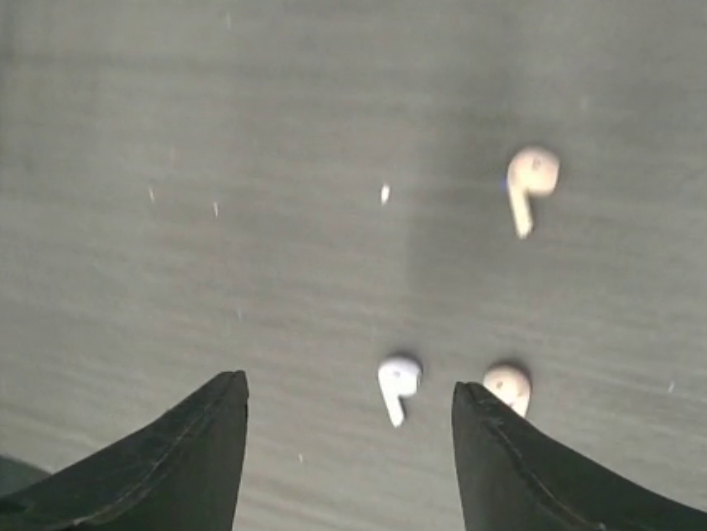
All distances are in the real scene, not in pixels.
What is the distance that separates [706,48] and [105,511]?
0.745ft

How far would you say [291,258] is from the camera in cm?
28.7

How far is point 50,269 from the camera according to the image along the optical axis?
33.8 centimetres

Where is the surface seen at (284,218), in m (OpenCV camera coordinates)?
(-0.030, -0.020, 0.284)

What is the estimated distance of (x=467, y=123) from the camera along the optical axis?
0.815 feet

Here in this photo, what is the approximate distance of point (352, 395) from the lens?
291 mm

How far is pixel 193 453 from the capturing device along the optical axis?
9.8 cm

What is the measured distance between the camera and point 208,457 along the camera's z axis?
0.352 feet

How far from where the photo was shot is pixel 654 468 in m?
0.250

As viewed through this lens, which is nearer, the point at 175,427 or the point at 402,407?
the point at 175,427

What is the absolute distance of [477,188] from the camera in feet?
0.827

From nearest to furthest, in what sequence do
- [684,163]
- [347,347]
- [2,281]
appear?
[684,163] < [347,347] < [2,281]

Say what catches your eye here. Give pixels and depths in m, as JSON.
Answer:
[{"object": "dark wood-grain table", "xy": [123, 105], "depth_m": 0.300}]

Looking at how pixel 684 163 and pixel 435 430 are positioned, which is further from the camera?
pixel 435 430

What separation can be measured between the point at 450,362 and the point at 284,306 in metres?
0.078

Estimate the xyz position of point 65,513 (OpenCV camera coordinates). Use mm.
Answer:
(-31, 27, 69)

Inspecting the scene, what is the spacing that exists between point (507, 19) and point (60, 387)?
0.957ft

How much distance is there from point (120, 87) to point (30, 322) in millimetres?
142
